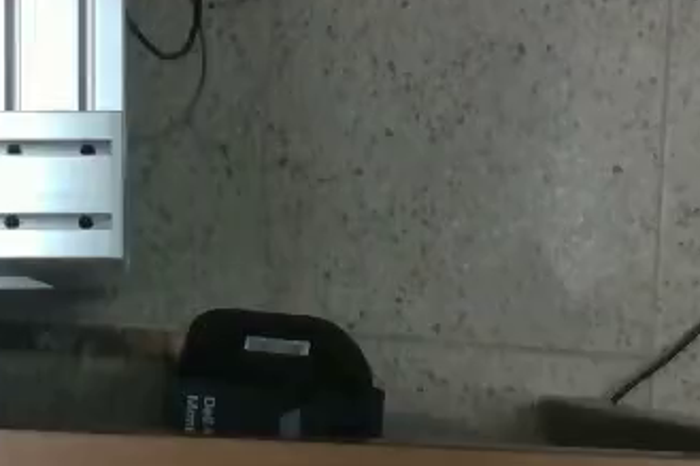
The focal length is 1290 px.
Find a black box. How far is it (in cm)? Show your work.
Position in the image: (277, 379)
Opposite edges: (178, 371), (373, 378)
Size in pixels = sqrt((373 - 178)^2 + (378 - 371)^2) = 195 px
Real size: about 13.2 cm
Depth = focal length * real size / size in pixels = 1290 * 13.2 / 195 = 87.3 cm
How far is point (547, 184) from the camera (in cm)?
130.8
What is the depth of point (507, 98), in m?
1.31
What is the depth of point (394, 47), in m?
1.31
